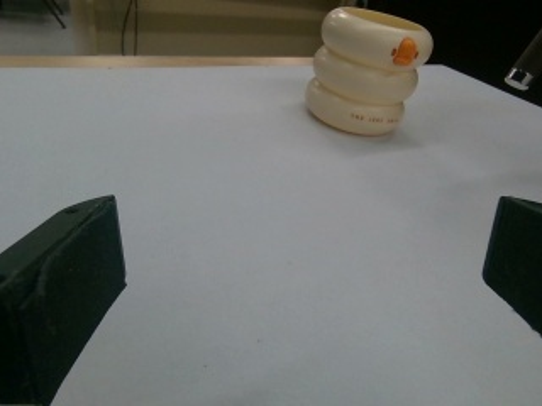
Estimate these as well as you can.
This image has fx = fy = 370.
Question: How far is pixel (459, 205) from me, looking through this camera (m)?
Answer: Around 0.287 meters

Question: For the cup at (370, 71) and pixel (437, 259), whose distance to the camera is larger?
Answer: The cup at (370, 71)

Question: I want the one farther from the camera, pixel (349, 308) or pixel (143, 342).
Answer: Pixel (349, 308)

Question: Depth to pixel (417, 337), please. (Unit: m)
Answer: Around 0.179 meters

